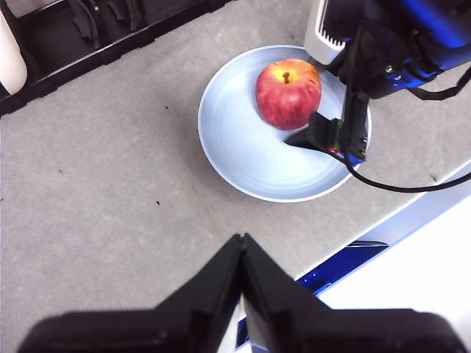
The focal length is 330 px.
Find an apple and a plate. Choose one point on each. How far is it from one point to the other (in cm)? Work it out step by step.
Apple: at (288, 93), depth ~ 37.2 cm
Plate: at (243, 140), depth ~ 39.7 cm
Difference in the image plane ~ 7.1 cm
Depth difference = 39.7 - 37.2 = 2.5 cm
Straight-line distance = sqrt(difference in the image plane**2 + depth difference**2) = sqrt(7.1**2 + 2.5**2) = 7.5 cm
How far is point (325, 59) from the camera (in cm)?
32.6
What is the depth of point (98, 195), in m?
0.385
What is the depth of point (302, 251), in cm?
36.4
